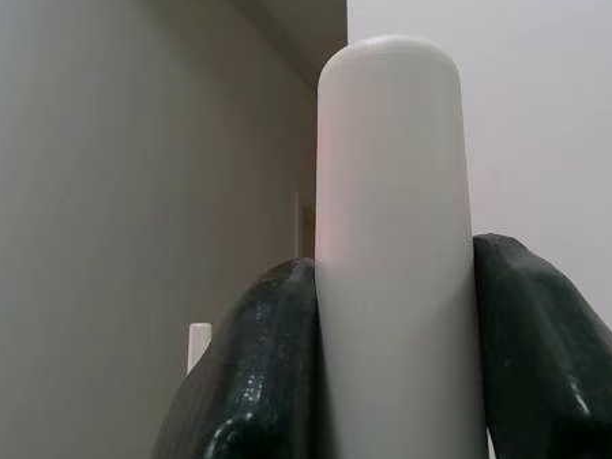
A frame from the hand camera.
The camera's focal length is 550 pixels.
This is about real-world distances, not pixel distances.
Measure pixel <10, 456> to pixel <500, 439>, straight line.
Around 0.909m.
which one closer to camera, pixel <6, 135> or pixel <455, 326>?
Pixel <455, 326>.
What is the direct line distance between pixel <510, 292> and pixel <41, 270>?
Around 0.901m.
